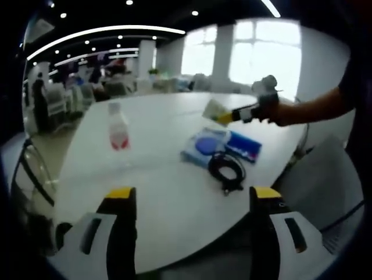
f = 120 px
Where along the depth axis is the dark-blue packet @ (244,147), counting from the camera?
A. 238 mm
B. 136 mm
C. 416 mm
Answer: C
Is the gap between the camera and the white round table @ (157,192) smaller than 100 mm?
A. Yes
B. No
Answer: B
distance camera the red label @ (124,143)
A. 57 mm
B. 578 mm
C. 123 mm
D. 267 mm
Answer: D
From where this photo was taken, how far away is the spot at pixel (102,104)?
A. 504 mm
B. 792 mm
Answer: B
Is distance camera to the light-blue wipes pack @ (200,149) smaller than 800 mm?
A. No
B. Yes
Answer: B
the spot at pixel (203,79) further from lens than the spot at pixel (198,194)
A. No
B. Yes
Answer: B
